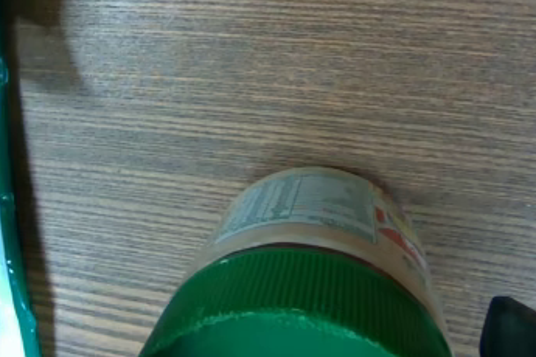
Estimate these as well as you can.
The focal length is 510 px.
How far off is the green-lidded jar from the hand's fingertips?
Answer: Distance is 16 mm.
